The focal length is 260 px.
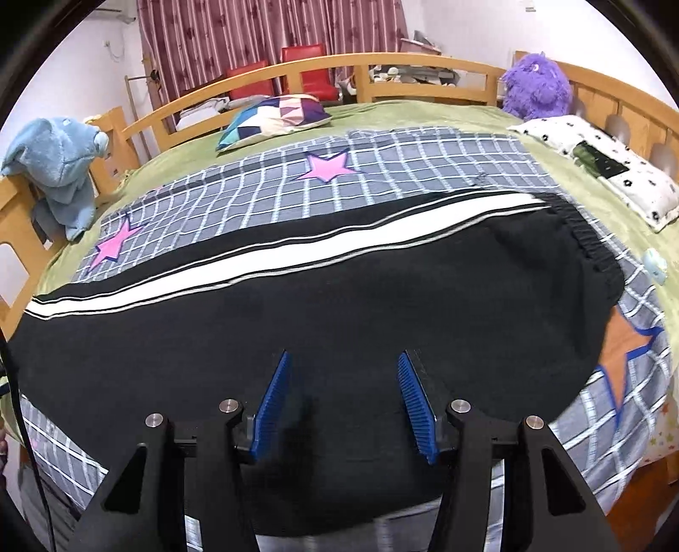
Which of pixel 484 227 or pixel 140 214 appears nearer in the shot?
pixel 484 227

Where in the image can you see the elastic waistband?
(593, 251)

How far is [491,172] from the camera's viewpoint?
37.5 cm

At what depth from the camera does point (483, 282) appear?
189 mm

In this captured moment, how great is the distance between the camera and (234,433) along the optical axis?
6.5 cm

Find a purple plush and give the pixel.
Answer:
(534, 85)

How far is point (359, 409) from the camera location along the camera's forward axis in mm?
150

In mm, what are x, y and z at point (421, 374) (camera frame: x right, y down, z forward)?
(30, 34, 96)

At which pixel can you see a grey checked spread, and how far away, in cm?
(424,170), 39.9 cm

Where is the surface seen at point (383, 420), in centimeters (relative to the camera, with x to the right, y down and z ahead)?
(2.3, 7.9, 14.3)

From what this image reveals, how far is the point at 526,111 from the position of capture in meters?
0.75

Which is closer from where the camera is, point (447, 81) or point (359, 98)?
point (359, 98)

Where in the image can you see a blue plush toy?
(64, 161)

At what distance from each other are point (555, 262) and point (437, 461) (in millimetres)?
206

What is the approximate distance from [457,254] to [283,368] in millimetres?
176

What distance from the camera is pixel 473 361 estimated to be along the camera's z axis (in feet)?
0.51

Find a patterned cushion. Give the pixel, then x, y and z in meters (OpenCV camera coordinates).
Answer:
[276,117], at (-0.212, -0.533, 0.672)

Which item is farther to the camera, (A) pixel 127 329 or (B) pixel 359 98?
(B) pixel 359 98

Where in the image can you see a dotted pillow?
(602, 170)

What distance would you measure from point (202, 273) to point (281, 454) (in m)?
0.20

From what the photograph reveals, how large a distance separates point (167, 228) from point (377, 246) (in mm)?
377

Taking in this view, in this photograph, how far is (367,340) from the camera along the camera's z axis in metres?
0.18

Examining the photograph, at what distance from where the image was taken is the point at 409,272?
0.21 meters
